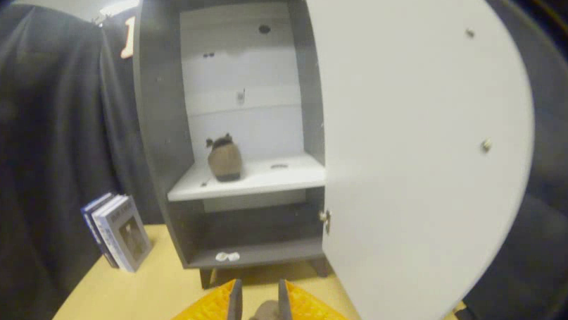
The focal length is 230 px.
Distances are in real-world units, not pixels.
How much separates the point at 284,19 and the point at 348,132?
21.37 inches

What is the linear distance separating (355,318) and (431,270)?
0.346 metres

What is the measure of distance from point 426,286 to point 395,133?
0.669 feet

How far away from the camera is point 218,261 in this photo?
468 mm

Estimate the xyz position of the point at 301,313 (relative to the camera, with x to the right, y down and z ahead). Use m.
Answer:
(0.010, 0.082, 0.086)

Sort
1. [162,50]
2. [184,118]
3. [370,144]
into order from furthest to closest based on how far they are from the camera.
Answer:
[184,118], [162,50], [370,144]

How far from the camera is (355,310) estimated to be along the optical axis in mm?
415

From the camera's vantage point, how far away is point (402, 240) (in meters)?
0.240

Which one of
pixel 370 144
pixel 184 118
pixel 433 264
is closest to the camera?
pixel 433 264

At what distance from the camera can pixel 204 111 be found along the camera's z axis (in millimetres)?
652

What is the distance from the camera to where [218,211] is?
737 millimetres

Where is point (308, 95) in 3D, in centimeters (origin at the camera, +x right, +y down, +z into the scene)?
(6.7, -19.9, 59.5)

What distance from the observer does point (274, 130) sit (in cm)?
70.3

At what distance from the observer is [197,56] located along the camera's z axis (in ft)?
1.974

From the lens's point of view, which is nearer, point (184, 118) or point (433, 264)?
point (433, 264)

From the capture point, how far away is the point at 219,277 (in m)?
0.551

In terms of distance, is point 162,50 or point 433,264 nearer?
point 433,264

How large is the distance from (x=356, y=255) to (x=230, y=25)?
2.510ft

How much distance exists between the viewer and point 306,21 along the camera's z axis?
1.528 feet

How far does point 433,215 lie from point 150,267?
0.769 metres

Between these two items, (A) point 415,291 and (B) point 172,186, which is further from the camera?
(B) point 172,186

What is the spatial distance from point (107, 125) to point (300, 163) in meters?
0.754

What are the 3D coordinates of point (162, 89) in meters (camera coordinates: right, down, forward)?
(-0.265, -0.191, 0.447)
